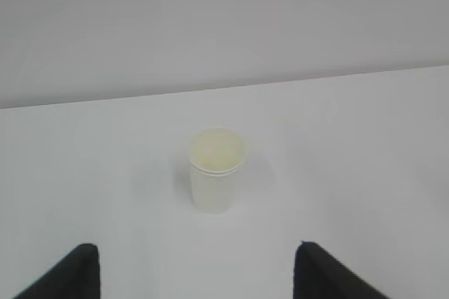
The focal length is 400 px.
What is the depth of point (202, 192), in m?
0.46
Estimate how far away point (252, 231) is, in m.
0.47
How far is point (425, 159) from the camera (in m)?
0.54
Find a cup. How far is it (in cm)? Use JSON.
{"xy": [216, 149], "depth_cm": 47.7}
